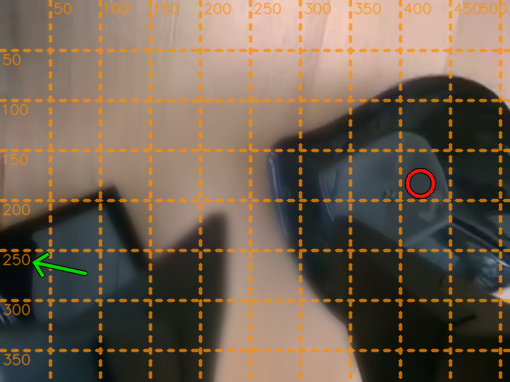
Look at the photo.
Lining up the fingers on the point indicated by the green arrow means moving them 8 cm left and 2 cm down.
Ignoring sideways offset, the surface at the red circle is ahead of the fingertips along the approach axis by 5 cm.
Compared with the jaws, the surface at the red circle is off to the right.
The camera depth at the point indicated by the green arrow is 14 cm.
